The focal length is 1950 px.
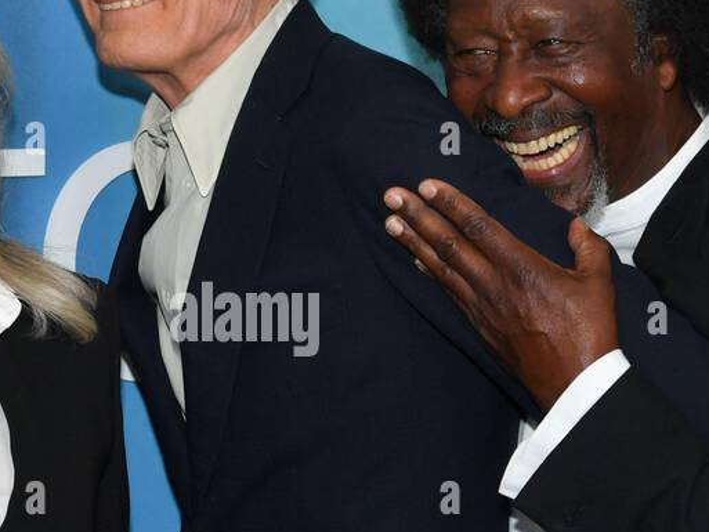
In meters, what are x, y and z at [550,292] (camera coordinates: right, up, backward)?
(0.25, -0.03, -2.47)

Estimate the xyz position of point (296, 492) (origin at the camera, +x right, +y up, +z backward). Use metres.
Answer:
(-0.08, -0.31, -2.65)

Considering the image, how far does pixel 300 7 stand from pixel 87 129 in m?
0.85

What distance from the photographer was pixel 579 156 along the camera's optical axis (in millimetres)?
2872

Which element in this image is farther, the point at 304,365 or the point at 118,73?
the point at 118,73

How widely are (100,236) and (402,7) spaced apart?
27.5 inches

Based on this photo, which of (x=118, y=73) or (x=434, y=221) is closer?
(x=434, y=221)

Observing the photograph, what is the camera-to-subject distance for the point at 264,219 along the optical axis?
2.70 metres

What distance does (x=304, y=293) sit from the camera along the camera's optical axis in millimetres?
2663

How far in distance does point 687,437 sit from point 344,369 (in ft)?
1.56

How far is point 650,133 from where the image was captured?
290 cm

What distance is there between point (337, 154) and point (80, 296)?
44cm

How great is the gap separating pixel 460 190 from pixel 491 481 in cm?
43

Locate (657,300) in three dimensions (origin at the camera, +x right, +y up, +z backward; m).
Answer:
(0.40, -0.05, -2.63)

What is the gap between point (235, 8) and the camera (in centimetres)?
287

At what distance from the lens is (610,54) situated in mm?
2879

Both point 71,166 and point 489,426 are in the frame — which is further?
point 71,166

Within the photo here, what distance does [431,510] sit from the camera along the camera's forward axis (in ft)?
8.74

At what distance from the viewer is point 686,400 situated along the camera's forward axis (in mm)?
2538

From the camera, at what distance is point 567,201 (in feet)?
9.44

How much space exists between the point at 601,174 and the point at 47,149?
1.17 metres
